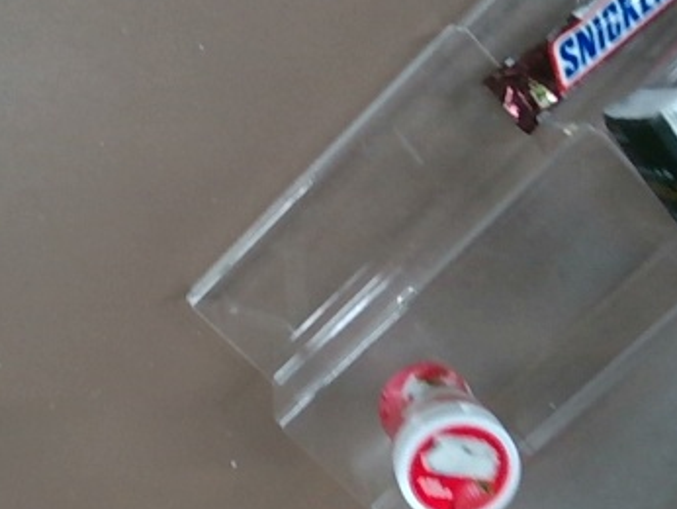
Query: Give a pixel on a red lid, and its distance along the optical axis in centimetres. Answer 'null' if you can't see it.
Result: x=456, y=462, 34.2 cm
